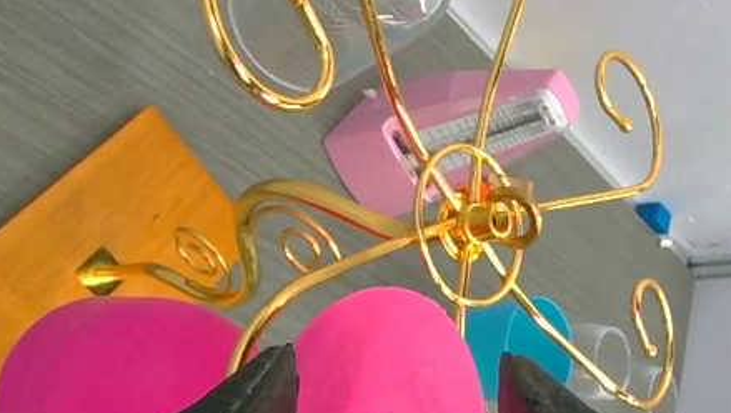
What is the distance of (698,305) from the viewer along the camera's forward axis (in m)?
1.095

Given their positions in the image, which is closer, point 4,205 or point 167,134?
point 4,205

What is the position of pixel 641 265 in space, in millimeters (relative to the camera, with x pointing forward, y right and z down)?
(978, 386, 82)

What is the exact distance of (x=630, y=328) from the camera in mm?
933

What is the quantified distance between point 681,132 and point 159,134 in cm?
63.2

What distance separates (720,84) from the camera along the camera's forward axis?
76.8 centimetres

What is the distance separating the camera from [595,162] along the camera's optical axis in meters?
0.931

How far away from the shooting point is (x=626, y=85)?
0.811 meters

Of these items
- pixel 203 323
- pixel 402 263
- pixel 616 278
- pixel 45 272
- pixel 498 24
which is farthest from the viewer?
pixel 616 278

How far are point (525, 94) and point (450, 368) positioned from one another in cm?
37.3

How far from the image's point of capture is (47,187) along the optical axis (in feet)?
1.536

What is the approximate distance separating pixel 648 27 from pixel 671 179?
288 mm

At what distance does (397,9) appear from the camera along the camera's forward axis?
0.279 meters

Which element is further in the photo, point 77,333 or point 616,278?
point 616,278

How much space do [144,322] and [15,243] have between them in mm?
231

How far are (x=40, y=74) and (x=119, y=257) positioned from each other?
12.6 centimetres

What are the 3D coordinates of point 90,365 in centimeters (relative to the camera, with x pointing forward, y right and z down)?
(23.2, -8.8, 5.1)

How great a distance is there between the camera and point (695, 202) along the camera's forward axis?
38.41 inches

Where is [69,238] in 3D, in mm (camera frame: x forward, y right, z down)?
(451, -181, 21)

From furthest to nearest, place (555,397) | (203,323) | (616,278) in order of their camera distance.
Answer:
(616,278) > (203,323) > (555,397)

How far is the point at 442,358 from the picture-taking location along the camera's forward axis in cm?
18.0

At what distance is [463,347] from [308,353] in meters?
0.046

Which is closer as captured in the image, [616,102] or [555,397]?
[555,397]
